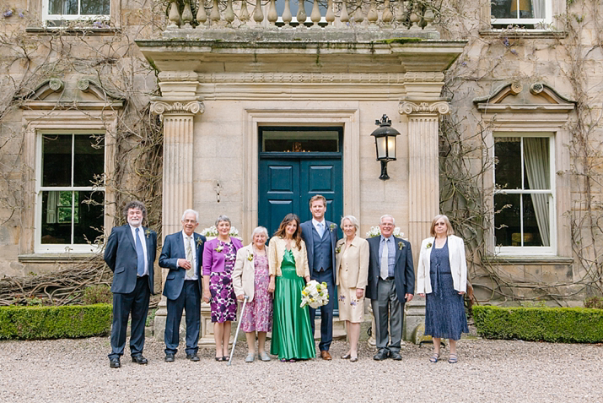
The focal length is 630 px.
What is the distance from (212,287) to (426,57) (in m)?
4.06

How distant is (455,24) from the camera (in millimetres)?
9945

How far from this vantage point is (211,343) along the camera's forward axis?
7.55 m

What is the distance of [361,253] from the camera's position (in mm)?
6809

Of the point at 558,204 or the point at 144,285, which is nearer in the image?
the point at 144,285

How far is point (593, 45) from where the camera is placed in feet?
32.8

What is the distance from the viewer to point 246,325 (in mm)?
6637

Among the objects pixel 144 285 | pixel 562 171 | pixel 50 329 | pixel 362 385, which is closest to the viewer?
pixel 362 385

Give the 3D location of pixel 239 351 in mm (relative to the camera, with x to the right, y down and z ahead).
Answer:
(-728, 1750, 7297)

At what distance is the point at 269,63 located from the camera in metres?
8.30

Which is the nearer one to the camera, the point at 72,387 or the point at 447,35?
the point at 72,387

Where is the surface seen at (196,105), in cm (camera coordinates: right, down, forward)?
(-138, -126, 820)

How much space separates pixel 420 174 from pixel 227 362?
3.53 metres

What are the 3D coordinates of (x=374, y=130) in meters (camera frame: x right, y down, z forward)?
(0.97, -0.94, 8.29)

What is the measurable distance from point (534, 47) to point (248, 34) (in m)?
4.77

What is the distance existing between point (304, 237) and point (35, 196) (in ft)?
17.1

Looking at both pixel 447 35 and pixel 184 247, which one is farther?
pixel 447 35

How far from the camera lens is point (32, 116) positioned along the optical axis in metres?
9.77

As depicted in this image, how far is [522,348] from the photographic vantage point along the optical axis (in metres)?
7.61

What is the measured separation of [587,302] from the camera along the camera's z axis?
28.8 ft

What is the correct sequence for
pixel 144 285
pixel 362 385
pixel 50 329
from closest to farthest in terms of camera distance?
pixel 362 385
pixel 144 285
pixel 50 329

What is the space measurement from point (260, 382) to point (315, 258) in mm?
1618

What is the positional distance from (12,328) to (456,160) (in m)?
6.74
